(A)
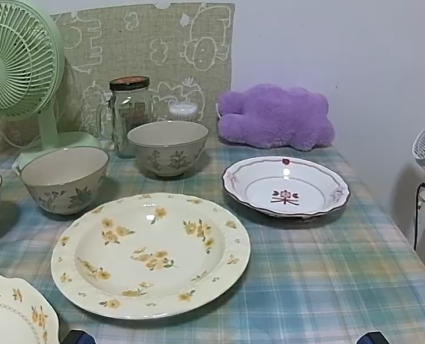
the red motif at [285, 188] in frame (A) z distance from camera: 52 cm
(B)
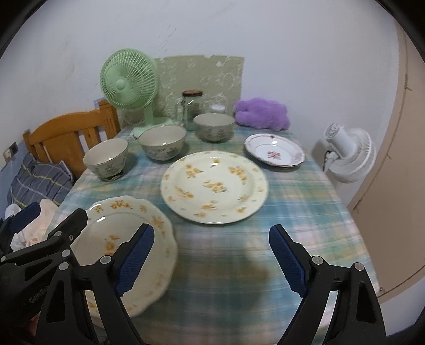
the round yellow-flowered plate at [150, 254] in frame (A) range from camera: 38 cm
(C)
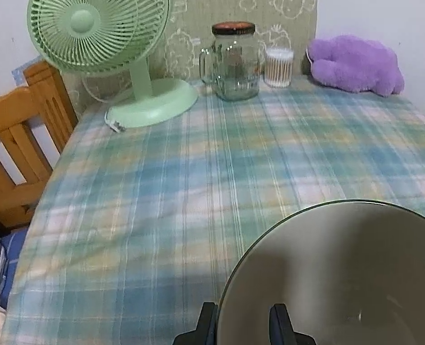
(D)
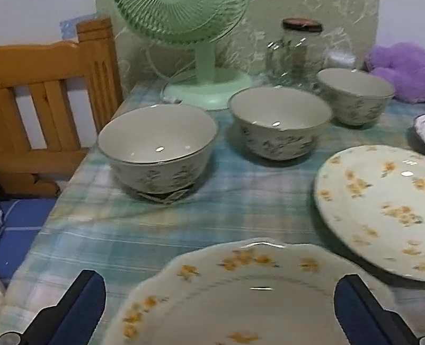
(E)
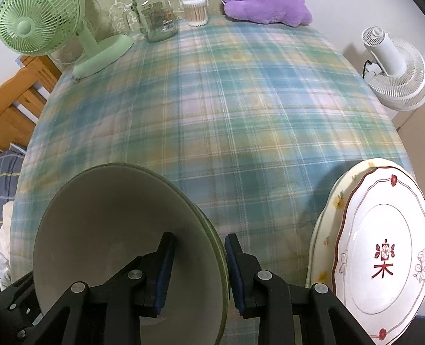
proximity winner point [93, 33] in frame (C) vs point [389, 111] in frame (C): point [93, 33] in frame (C)
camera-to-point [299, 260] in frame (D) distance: 24 cm
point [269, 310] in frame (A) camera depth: 31 cm
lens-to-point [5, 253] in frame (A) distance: 39 cm
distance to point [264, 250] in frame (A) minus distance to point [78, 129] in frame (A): -36 cm
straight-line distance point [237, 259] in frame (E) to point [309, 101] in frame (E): 24 cm
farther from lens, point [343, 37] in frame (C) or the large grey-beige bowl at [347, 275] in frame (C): point [343, 37] in frame (C)
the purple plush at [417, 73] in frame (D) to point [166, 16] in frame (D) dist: 49 cm
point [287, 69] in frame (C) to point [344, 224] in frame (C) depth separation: 38 cm
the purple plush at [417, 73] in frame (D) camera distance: 54 cm
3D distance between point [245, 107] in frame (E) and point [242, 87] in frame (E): 4 cm
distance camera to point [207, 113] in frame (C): 47 cm
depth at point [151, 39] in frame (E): 33 cm
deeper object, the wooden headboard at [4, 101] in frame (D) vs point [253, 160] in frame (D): the wooden headboard at [4, 101] in frame (D)
